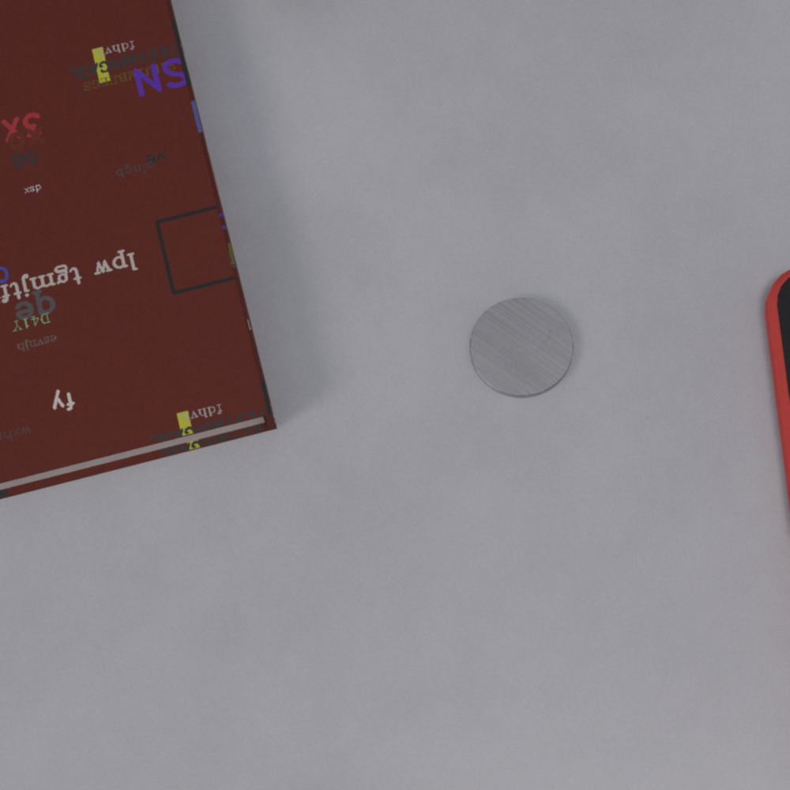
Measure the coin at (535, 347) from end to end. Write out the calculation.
True size ≈ 2.5 cm
Edges: (470, 347), (573, 347)
Apparent size = 573 − 470 = 103 px
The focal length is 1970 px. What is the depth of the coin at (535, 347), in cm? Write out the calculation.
Depth = focal length × true size ÷ apparent size = 1970 × 2.5 ÷ 103 = 47.8 cm
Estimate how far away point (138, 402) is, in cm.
46.6
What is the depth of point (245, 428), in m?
0.476
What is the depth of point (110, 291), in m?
0.475
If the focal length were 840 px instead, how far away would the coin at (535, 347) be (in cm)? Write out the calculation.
Depth = focal length × true size ÷ apparent size = 840 × 2.5 ÷ 103 = 20.4 cm
